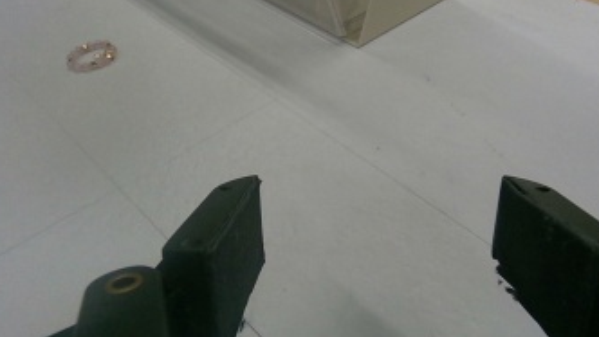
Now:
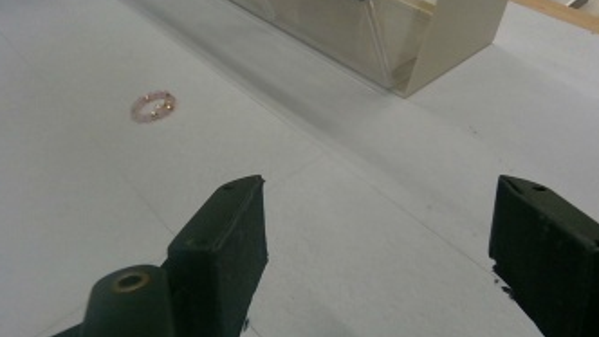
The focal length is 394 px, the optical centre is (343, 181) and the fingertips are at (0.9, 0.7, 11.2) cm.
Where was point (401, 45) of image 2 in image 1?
out of view
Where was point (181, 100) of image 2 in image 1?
[123, 50]
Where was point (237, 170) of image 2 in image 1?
[182, 117]
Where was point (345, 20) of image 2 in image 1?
out of view
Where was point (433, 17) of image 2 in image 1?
out of view
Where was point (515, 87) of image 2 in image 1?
[470, 38]
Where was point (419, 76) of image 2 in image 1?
[372, 26]
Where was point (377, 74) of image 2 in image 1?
[329, 24]
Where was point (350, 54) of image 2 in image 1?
[302, 6]
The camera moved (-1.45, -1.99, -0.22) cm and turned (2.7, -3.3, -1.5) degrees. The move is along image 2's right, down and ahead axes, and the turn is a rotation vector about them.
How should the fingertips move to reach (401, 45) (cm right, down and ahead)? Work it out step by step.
Same point in image 1: out of view, so can't triangulate
Depth by eye ~ 24.5 cm
Right of the camera = (x - centre x) * depth / focal length = (401 - 343) * 24.5 / 394 = 3.6 cm
Down from the camera = (y - centre y) * depth / focal length = (45 - 181) * 24.5 / 394 = -8.5 cm
Offset = (right, down, depth) - fingertips = (3.6, -8.5, 24.5) - (0.9, 0.7, 11.2) = (2.7, -9.2, 13.3) cm
Between the fingers? no
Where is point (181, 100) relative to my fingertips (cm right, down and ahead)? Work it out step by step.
Same point in image 1: (123, 50)
Lens distortion: small
Corrected for the turn = (123, 50) rotated by (-2.7, 3.3, 1.5) degrees = (158, 69)
Shift in y = 69 - 100 = -31 px
Pixels from centre = 69 - 181 = -112 px
Depth = (focal length * move down - pixels from centre * move ahead) / shift = (394 * (-1.99) - (-112) * (-0.22)) / (-31) = (-784.06 - 24.64) / (-31) = -808.7 / (-31) = 26.1 cm
Right of the camera = (x - centre x) * depth / focal length = (181 - 343) * 26.1 / 394 = -10.7 cm
Down from the camera = (y - centre y) * depth / focal length = (100 - 181) * 26.1 / 394 = -5.4 cm
Offset = (right, down, depth) - fingertips = (-10.7, -5.4, 26.1) - (0.9, 0.7, 11.2) = (-11.6, -6.1, 14.9) cm
Between the fingers? no
